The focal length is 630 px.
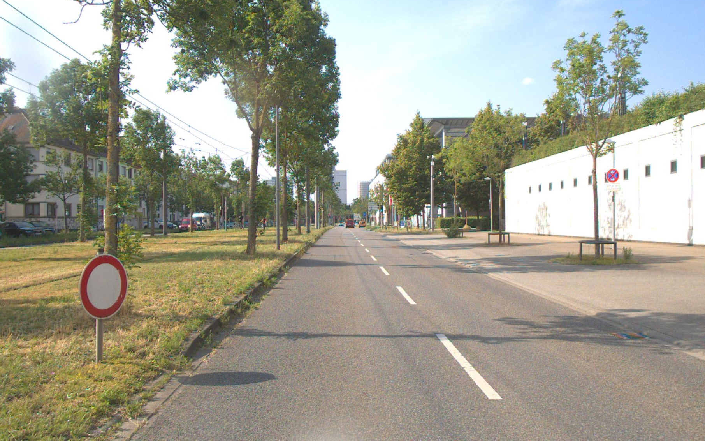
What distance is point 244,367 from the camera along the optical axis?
254 inches

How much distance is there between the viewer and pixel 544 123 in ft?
210

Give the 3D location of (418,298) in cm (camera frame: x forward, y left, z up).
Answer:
(1213, -127, -144)

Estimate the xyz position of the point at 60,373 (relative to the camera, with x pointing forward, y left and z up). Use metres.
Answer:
(5.58, 2.59, -1.29)

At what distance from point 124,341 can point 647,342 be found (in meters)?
6.48

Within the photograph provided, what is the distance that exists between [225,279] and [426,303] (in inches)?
172

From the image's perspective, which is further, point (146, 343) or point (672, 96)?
point (672, 96)

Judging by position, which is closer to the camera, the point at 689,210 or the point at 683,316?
the point at 683,316

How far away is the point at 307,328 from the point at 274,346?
1227mm

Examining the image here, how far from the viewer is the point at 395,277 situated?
16.6m

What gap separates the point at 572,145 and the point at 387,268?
88.2 feet

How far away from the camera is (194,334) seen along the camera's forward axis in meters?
7.36

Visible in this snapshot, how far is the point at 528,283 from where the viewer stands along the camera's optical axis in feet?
50.0

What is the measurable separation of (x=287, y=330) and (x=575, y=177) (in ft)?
118

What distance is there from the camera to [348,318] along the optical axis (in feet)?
31.6

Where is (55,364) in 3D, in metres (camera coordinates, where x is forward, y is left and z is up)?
(5.93, 2.81, -1.30)

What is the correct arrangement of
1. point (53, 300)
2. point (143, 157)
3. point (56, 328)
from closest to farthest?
point (56, 328)
point (53, 300)
point (143, 157)

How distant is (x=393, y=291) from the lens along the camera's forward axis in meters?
13.2

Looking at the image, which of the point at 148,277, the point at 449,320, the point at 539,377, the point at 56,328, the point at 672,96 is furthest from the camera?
the point at 672,96

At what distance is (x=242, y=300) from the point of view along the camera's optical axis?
10.4m

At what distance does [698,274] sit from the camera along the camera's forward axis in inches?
608

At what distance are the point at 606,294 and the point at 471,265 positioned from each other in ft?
28.0

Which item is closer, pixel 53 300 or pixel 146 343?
pixel 146 343
